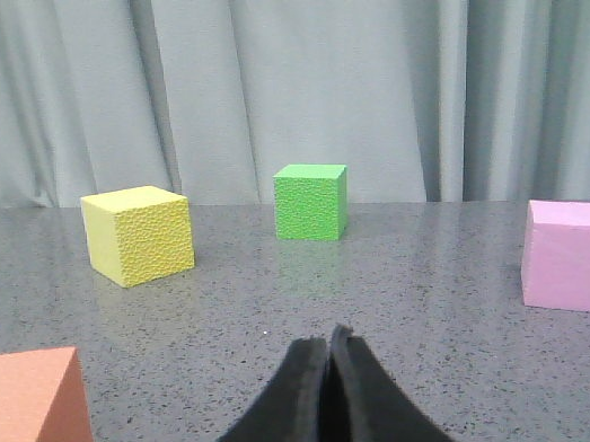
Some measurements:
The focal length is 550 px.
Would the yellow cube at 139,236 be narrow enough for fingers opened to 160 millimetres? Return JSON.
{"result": true}

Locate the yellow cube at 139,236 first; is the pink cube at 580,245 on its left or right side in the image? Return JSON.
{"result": "right"}

